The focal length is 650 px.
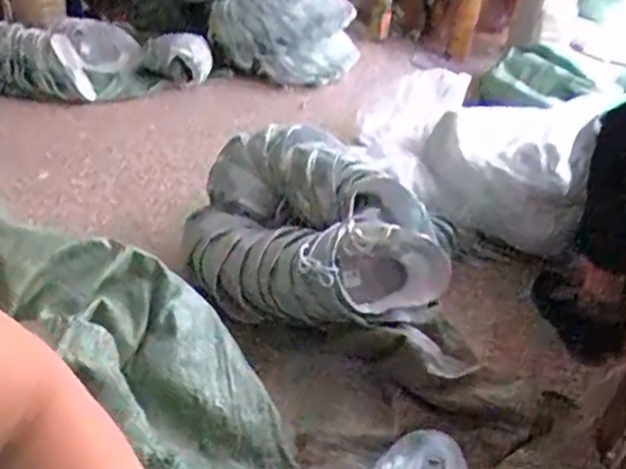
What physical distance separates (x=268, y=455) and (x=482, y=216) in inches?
35.59

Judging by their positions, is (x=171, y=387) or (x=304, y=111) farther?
(x=304, y=111)

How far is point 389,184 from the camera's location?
1.126 metres

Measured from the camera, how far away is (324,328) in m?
1.068

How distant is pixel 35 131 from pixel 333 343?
101.7 centimetres

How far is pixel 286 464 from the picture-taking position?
2.866ft

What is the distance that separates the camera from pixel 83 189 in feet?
4.715

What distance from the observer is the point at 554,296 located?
1.312m

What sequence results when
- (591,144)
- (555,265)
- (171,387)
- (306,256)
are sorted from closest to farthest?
1. (171,387)
2. (306,256)
3. (591,144)
4. (555,265)

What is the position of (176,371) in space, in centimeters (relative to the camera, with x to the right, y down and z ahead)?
(-17.7, 17.7, 84.1)

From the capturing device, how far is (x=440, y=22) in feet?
6.949

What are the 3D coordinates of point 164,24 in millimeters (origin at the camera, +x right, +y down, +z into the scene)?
(-463, -654, 2023)

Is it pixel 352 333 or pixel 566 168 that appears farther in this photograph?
pixel 566 168

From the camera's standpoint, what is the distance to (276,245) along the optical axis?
3.557 feet

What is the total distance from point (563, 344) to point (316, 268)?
0.588 meters

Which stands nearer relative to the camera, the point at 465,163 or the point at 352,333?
the point at 352,333

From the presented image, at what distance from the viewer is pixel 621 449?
87.5 centimetres

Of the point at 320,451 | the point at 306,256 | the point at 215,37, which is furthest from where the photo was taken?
the point at 215,37

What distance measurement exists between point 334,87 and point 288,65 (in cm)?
20.0

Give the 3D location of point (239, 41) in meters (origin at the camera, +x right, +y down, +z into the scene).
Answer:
(-0.223, -0.584, 1.968)

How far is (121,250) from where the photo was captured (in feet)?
2.734

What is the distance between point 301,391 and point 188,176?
633 millimetres

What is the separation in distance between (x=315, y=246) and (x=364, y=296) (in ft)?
0.413
